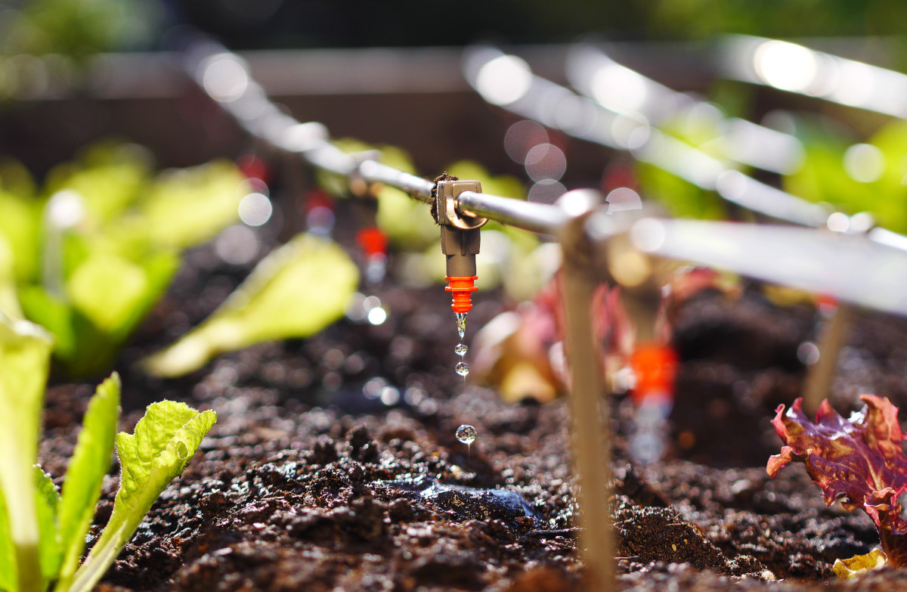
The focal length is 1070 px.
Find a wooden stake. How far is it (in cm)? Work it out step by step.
Location: (827, 357)
Edges: (807, 413), (846, 304)
Span in pixels = √((846 - 807)² + (413 - 304)²) = 116 px
Physical span ≈ 3.6 cm
Depth = focal length × physical span / span in pixels = 1070 × 3.6 / 116 = 33.2 cm
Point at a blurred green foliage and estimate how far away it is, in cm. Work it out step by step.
Location: (269, 304)
Edges: (151, 373), (349, 258)
Span in pixels = √((349 - 151)² + (373 - 258)²) = 229 px
Physical span ≈ 7.9 cm
Depth = focal length × physical span / span in pixels = 1070 × 7.9 / 229 = 36.9 cm
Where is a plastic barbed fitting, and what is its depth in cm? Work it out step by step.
Location: (458, 240)
Edges: (453, 181), (463, 311)
Span in pixels = √((463 - 453)² + (311 - 181)²) = 130 px
Physical span ≈ 2.9 cm
Depth = focal length × physical span / span in pixels = 1070 × 2.9 / 130 = 23.9 cm
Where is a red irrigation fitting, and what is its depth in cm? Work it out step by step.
Location: (653, 371)
Edges: (653, 398), (654, 343)
Span in pixels = √((654 - 653)² + (398 - 343)²) = 55 px
Physical span ≈ 1.4 cm
Depth = focal length × physical span / span in pixels = 1070 × 1.4 / 55 = 27.2 cm
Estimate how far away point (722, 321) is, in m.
0.471
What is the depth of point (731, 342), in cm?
46.0
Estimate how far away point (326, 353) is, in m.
0.418
